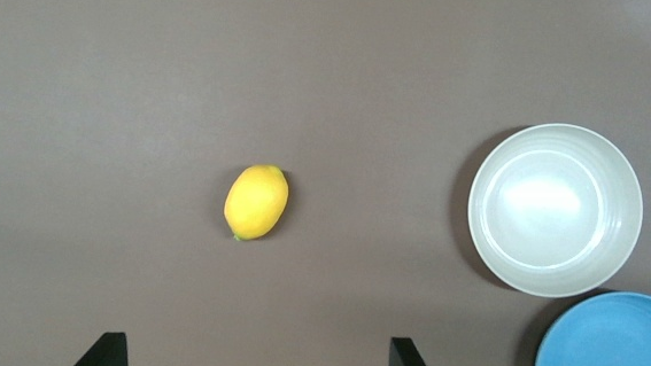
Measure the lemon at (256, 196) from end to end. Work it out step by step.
Actual size: about 7.8 cm
Endpoints: (256, 165), (256, 238)
Size in the image = 238 - 165 = 73 px
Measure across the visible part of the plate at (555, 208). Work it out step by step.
Actual size: about 19.7 cm
Endpoints: (555, 124), (555, 296)
Size in the image = 296 - 124 = 172 px
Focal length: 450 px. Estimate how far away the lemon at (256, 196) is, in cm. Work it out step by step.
Distance from the camera = focal length * actual size / size in the image = 450 * 7.8 / 73 = 48.1 cm
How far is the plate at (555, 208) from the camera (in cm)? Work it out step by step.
Distance from the camera = focal length * actual size / size in the image = 450 * 19.7 / 172 = 51.5 cm
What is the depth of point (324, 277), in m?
0.529
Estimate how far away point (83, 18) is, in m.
0.525
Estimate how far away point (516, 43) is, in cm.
52.0
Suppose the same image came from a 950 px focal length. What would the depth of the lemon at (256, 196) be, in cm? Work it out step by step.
Distance from the camera = focal length * actual size / size in the image = 950 * 7.8 / 73 = 101.5 cm
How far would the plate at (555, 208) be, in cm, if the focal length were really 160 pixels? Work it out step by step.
Distance from the camera = focal length * actual size / size in the image = 160 * 19.7 / 172 = 18.3 cm
